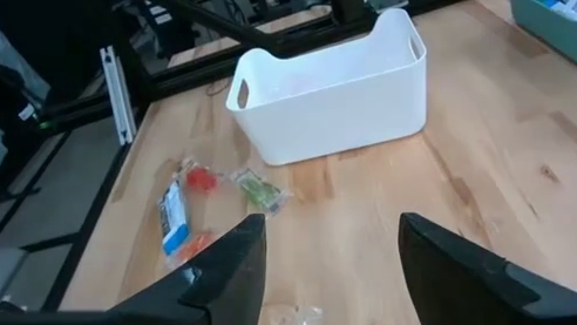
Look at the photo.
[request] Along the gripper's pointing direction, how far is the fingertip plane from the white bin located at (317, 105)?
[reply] It's 250 millimetres.
